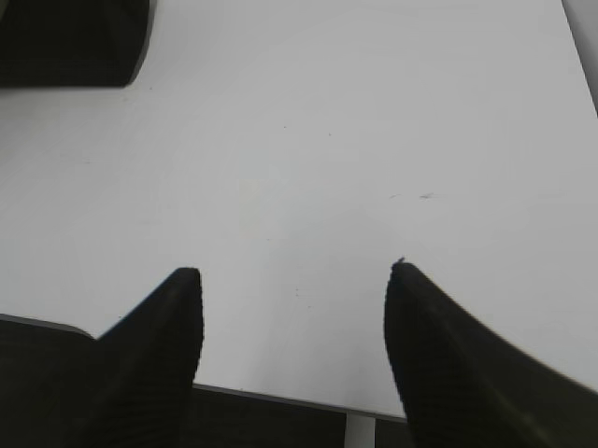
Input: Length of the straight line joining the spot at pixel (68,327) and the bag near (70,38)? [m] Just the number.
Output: 0.251
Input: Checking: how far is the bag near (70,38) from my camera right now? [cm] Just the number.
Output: 40.6
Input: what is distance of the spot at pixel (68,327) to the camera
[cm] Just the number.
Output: 31.5
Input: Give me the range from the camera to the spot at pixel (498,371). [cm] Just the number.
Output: 7.3
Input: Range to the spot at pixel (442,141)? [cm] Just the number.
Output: 40.7
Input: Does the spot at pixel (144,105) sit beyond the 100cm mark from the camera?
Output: no
